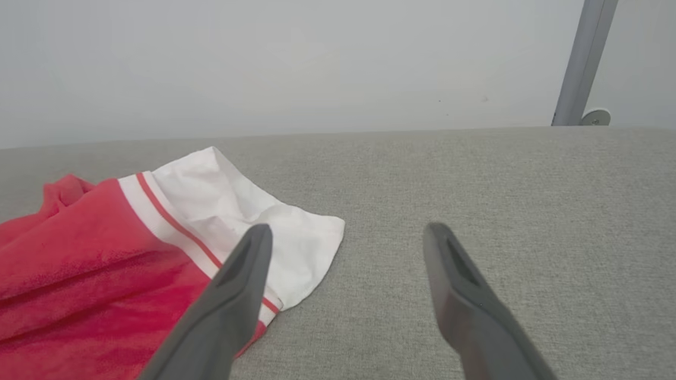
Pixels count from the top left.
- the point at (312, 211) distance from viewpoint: 12.7 inches
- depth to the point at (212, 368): 2.9 inches
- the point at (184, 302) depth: 9.3 inches
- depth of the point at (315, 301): 10.2 inches
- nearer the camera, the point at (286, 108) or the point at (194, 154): The point at (194, 154)
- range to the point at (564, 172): 13.2 inches
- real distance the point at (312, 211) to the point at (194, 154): 4.4 inches
